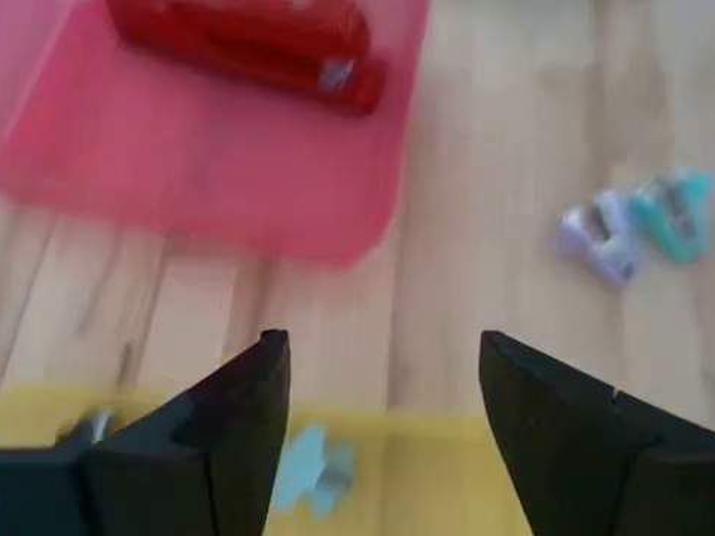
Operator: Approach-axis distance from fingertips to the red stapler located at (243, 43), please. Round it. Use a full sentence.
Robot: Counting only the direction the gripper points, the red stapler located at (243, 43) is ahead of the jaw tips by 0.23 metres.
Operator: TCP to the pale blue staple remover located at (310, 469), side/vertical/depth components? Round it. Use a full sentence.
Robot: I can touch the pale blue staple remover located at (310, 469) with my fingertips by moving 0.02 metres to the left, 0.09 metres down and 0.06 metres forward.
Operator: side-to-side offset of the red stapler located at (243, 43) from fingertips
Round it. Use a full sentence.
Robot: Laterally, the red stapler located at (243, 43) lies away from the gripper tips by 0.07 metres to the left.
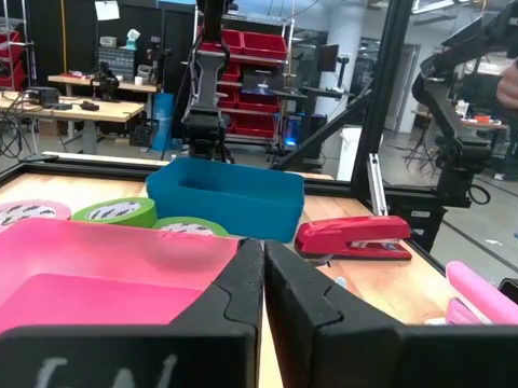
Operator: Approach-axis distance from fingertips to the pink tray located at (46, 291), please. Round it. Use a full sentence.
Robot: Counting only the direction the gripper points, the pink tray located at (46, 291) is ahead of the jaw tips by 0.22 metres.
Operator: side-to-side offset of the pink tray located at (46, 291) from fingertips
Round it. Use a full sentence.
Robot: Laterally, the pink tray located at (46, 291) lies away from the gripper tips by 0.21 metres to the left.
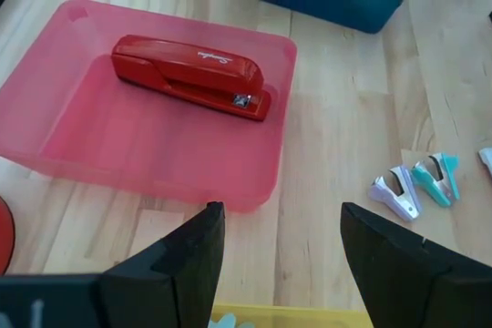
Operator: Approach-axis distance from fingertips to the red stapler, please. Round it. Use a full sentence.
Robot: Counting only the direction the gripper points, the red stapler is ahead of the jaw tips by 0.22 metres.
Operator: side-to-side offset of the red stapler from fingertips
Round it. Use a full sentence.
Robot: Laterally, the red stapler lies away from the gripper tips by 0.08 metres to the left.
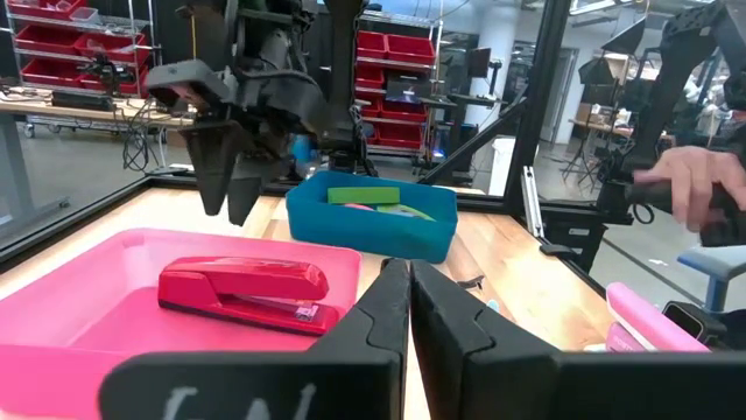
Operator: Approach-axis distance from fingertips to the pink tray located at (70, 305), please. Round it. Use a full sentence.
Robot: Counting only the direction the gripper points, the pink tray located at (70, 305) is ahead of the jaw tips by 0.18 metres.
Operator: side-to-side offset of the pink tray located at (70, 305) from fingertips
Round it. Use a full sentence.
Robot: Laterally, the pink tray located at (70, 305) lies away from the gripper tips by 0.28 metres to the left.
